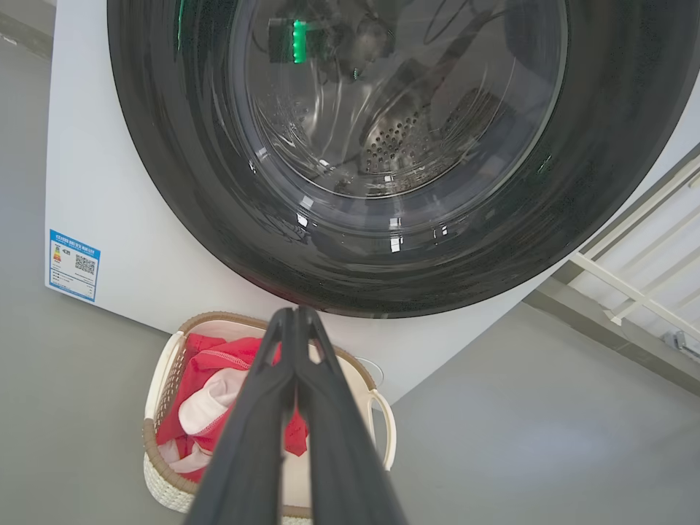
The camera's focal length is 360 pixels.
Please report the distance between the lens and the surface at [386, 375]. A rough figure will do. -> 23 in
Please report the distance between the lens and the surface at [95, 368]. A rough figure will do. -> 17 in
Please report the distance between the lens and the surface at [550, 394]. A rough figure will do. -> 40 in
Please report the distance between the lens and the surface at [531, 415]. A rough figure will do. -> 35 in
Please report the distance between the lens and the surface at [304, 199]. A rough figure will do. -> 16 in
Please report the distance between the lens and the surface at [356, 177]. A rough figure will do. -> 16 in
